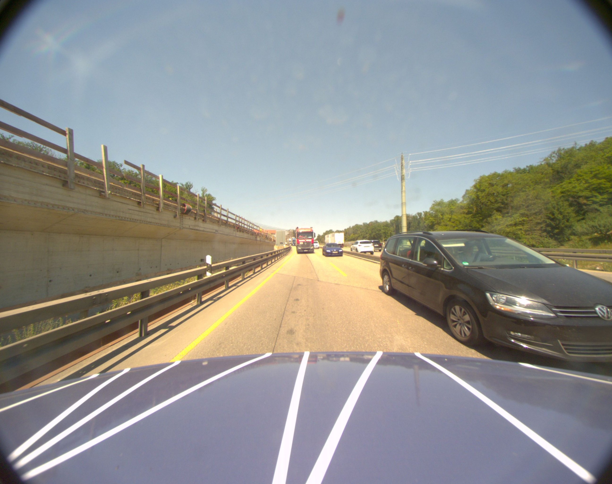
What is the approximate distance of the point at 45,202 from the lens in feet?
18.3

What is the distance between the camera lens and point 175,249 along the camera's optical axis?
42.6ft

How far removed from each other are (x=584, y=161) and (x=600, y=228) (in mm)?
26776

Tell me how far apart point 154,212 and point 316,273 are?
817 centimetres

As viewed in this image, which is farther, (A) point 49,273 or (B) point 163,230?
(B) point 163,230

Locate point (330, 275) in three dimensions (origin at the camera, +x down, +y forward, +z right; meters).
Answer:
(1.55, 10.76, 1.15)

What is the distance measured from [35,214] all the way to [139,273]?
5230mm

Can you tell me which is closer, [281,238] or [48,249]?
[48,249]

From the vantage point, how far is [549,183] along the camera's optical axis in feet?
188

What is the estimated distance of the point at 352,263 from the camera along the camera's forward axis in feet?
51.6

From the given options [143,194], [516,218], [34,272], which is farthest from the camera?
[516,218]

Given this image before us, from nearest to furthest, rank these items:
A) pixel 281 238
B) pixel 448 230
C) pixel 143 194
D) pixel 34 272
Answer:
1. pixel 34 272
2. pixel 143 194
3. pixel 281 238
4. pixel 448 230

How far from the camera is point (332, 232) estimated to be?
61615 millimetres

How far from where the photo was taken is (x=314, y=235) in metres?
31.9

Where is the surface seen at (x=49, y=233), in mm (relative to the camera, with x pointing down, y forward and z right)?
(-315, 6369, -7625)

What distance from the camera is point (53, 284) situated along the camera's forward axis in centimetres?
663

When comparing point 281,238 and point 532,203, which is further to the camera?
point 532,203

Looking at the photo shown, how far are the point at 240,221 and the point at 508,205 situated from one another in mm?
66916

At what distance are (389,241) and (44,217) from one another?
9320mm

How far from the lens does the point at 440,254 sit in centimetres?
529

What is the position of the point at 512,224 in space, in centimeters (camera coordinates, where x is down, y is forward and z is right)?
(-457, 4900, 4667)

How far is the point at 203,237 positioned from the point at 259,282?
8346 mm

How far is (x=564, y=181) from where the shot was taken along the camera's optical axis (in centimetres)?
5233
